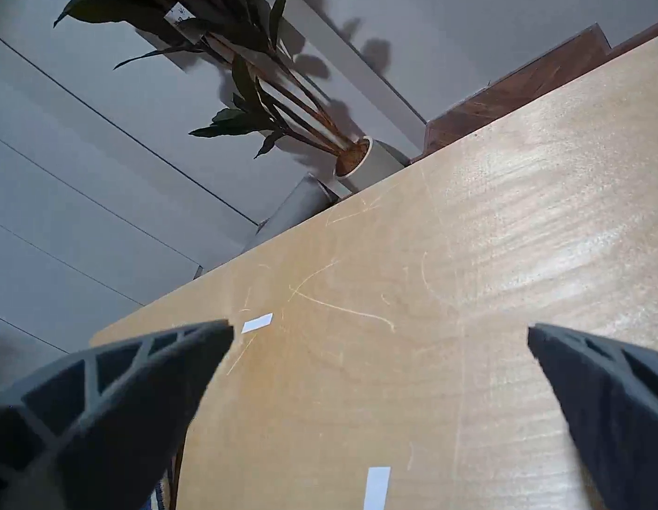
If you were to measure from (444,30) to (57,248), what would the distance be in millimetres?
2210

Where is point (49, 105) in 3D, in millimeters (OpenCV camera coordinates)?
(-1393, -713, 2154)

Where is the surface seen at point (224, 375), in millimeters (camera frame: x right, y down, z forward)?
(-91, 104, 405)

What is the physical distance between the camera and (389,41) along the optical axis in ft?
5.472

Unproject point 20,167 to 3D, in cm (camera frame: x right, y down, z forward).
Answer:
(-167.8, -44.3, 238.0)

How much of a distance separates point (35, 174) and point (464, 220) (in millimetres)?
2774

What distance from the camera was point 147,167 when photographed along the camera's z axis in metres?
2.443

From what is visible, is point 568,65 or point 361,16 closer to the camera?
point 568,65

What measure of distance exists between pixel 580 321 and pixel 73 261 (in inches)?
106.94

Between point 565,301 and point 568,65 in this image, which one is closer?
point 565,301

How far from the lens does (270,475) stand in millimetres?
290

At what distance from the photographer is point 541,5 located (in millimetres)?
1401

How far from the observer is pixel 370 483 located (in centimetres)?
22.8

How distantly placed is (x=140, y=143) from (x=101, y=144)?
206mm

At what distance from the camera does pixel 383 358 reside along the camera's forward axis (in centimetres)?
26.5

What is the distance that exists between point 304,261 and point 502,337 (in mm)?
217

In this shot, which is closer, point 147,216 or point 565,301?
point 565,301

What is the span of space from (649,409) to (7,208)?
9.253 feet

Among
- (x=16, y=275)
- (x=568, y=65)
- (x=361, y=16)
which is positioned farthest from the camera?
(x=16, y=275)

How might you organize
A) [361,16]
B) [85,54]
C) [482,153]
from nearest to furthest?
[482,153], [361,16], [85,54]

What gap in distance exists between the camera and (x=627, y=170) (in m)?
0.197

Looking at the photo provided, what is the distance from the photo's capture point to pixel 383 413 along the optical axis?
0.802 ft

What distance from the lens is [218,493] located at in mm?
322
